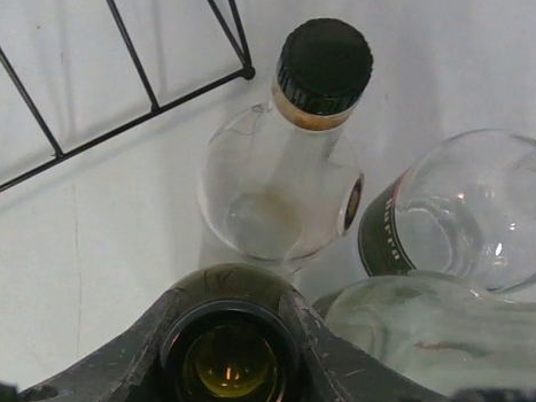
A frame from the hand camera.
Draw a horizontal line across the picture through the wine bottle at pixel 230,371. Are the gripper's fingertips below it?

no

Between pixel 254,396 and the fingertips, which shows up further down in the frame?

pixel 254,396

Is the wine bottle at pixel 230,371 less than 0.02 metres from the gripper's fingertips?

no

